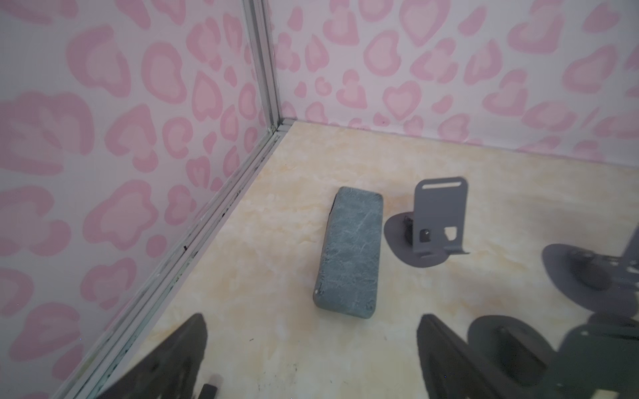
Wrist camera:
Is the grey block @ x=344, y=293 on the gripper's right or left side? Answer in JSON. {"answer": "right"}
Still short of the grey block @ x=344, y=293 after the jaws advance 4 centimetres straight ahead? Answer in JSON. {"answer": true}
